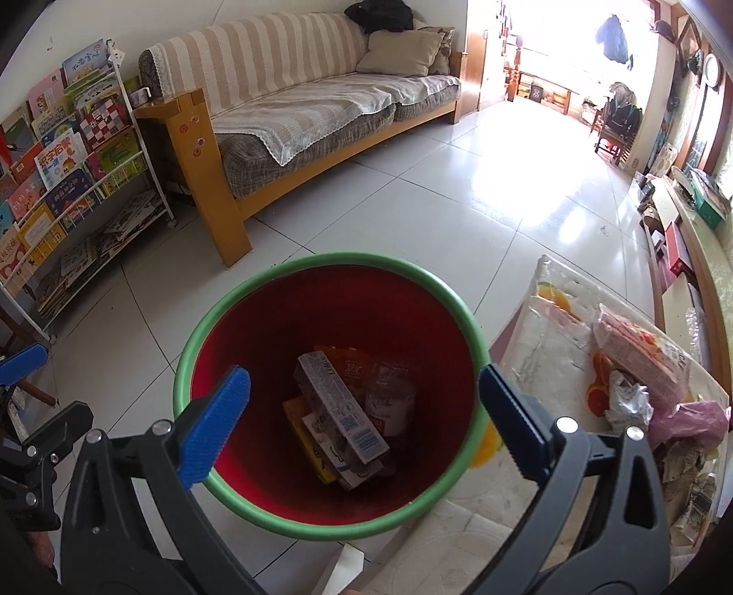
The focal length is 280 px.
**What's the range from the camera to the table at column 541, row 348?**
About 0.226 m

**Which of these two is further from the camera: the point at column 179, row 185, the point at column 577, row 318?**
The point at column 179, row 185

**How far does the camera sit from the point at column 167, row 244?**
About 0.980 m

